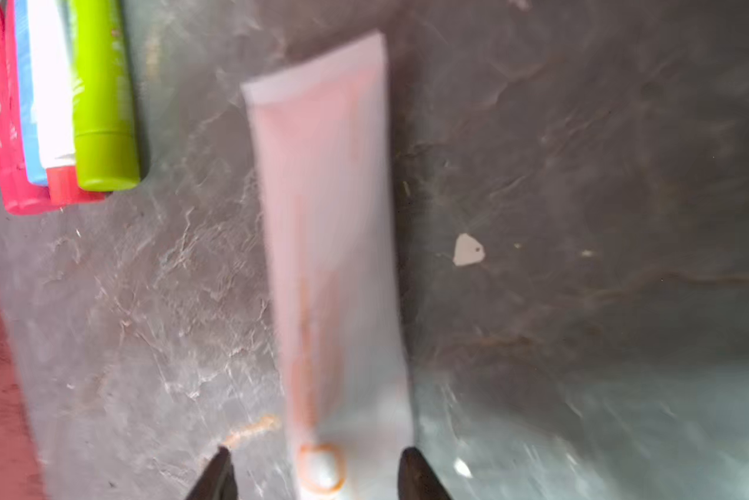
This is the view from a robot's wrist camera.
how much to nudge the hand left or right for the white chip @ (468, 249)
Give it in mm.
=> My estimate is 42 mm to the right.
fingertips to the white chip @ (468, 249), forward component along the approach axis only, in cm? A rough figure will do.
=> Still 4 cm.
